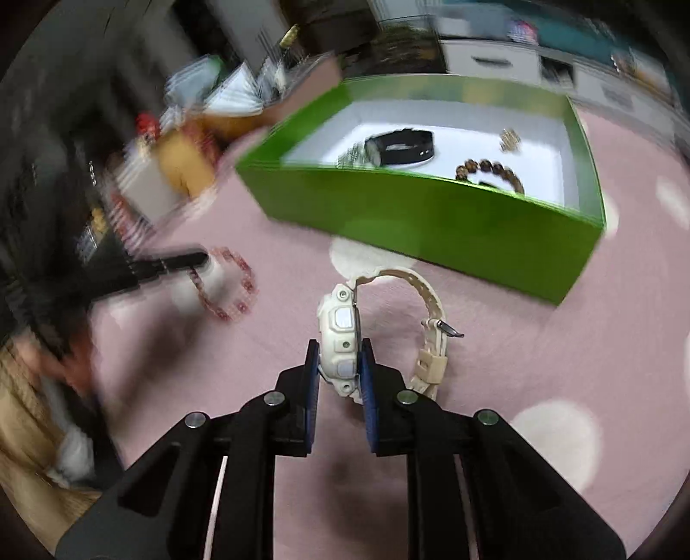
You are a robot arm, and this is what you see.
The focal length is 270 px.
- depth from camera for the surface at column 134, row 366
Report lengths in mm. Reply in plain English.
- Seen from the camera, the surface at column 134, row 366 lies at a depth of 223 millimetres.
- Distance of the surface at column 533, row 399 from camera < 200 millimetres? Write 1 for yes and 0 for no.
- 1
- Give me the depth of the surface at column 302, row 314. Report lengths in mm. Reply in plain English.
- From the viewpoint of this photo, the surface at column 302, row 314 is 189 millimetres away.
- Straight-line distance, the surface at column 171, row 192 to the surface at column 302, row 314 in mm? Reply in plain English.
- The real-world distance between the surface at column 171, row 192 and the surface at column 302, row 314 is approximately 399 millimetres.
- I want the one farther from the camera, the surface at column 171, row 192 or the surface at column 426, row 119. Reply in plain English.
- Depth comparison of the surface at column 171, row 192 and the surface at column 426, row 119: the farther is the surface at column 171, row 192.
